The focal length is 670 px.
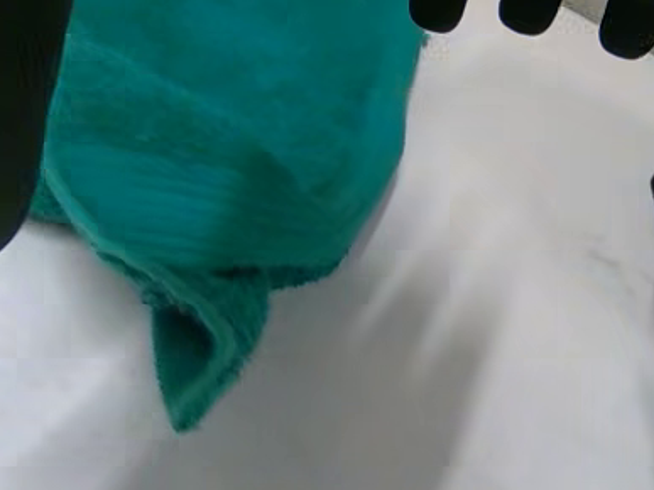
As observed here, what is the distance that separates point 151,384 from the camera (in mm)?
200

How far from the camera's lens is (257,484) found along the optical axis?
189 mm

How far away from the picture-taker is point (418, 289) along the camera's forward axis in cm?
26.5

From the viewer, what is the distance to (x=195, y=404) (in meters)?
0.194

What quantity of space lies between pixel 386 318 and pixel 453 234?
70mm

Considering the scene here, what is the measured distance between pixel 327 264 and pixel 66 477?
0.371 feet

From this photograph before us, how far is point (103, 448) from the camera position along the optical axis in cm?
18.2

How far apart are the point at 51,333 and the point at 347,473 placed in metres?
0.097

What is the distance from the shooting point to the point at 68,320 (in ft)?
0.672

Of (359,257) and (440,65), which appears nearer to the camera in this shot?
(359,257)

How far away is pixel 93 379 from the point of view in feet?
0.639

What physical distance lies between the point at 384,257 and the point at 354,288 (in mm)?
25

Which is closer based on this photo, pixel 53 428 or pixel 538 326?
pixel 53 428

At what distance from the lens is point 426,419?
223 mm

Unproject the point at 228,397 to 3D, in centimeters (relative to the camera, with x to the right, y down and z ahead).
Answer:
(-3.0, 4.6, 20.5)

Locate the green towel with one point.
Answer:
(208, 141)

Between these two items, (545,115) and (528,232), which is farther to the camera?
(545,115)

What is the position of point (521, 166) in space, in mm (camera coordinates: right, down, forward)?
(107, -43, 364)
